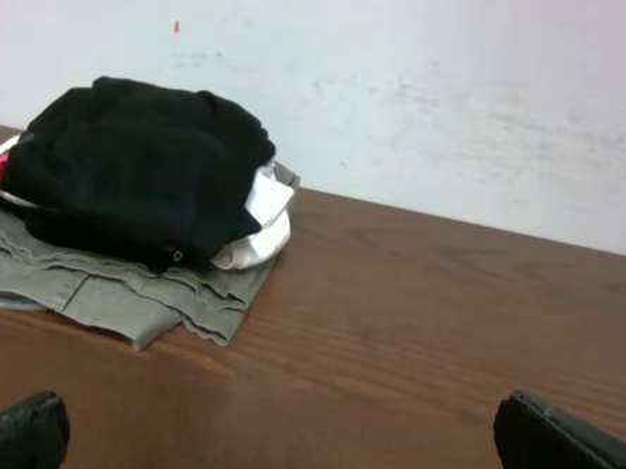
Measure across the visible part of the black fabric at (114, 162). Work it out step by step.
Physical size ≈ 16.7 cm
Edges: (13, 147), (251, 183)
Size in pixels = sqrt((251 - 13)^2 + (183 - 147)^2) = 241 px
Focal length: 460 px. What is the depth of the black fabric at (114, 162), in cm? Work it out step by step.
Distance = focal length * physical size / size in pixels = 460 * 16.7 / 241 = 31.9 cm
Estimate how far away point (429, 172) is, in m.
0.590
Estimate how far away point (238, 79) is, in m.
0.562
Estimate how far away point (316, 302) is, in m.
0.409
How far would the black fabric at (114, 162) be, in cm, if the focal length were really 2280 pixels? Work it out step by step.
Distance = focal length * physical size / size in pixels = 2280 * 16.7 / 241 = 158.0 cm
